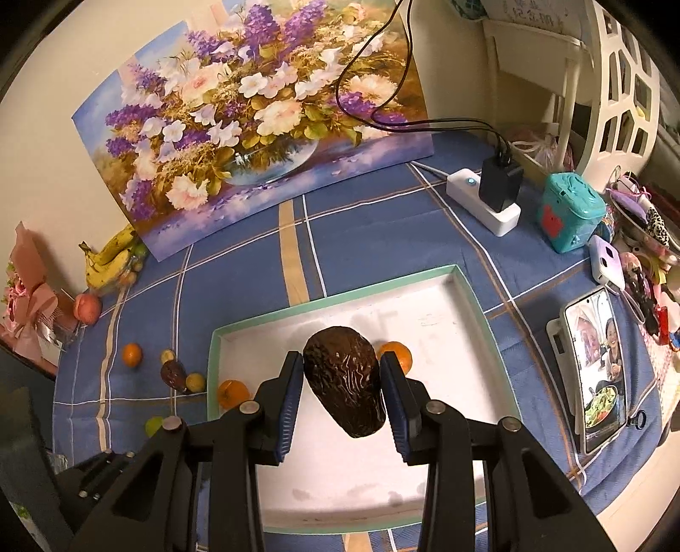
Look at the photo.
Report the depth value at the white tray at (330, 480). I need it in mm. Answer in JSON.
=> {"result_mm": 198}
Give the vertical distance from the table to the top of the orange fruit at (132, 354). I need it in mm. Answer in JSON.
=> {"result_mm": 25}
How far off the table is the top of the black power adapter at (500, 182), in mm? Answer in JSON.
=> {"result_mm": 92}
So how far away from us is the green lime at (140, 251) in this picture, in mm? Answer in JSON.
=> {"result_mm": 454}
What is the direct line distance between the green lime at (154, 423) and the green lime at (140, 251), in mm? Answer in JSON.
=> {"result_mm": 399}
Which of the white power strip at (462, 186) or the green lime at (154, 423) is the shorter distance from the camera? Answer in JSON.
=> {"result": "green lime"}
